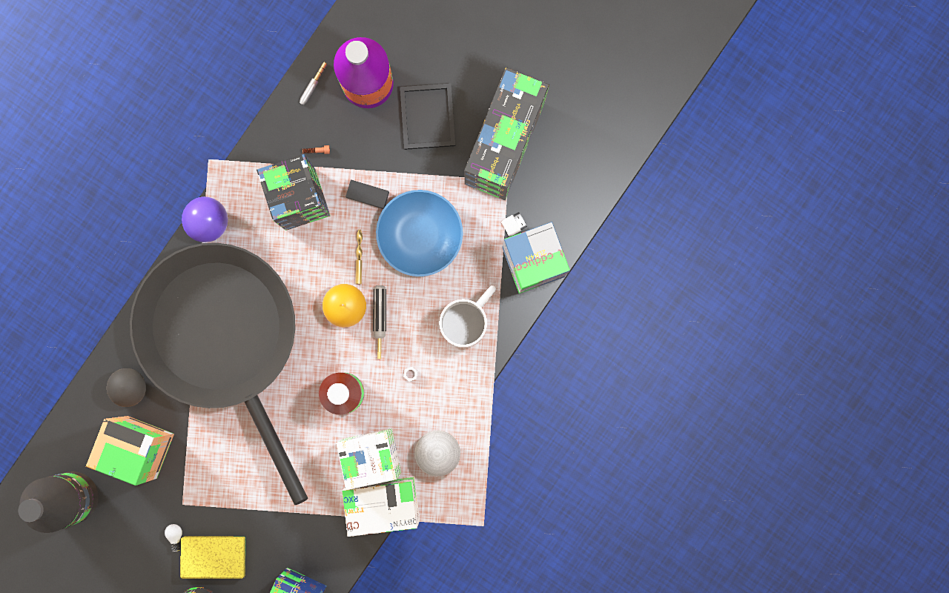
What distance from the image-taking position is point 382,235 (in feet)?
10.157

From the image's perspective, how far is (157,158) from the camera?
3.762 metres

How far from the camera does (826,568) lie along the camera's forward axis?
3.736 metres

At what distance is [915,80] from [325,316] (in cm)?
128.5

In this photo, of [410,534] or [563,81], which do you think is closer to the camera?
[563,81]

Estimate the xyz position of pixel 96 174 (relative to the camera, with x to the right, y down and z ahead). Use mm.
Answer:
(-672, -217, 3761)

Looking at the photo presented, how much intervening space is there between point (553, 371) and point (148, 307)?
0.906 m

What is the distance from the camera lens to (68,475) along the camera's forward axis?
3.013 m

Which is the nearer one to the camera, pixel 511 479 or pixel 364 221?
pixel 364 221

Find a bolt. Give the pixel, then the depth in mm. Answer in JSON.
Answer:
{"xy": [317, 150], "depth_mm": 3110}

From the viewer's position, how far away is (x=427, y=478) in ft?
10.179

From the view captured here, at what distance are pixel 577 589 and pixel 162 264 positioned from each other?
107.5 cm

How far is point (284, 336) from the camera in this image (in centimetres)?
308.8

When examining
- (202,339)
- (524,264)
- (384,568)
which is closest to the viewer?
(524,264)

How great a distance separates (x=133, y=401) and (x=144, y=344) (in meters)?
0.086

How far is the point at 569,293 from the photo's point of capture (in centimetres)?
375.4

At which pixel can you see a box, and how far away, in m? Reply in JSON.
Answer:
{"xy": [506, 133], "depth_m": 2.912}

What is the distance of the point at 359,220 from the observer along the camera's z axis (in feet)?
10.225

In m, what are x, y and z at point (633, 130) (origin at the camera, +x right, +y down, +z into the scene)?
(0.234, -0.244, 3.122)
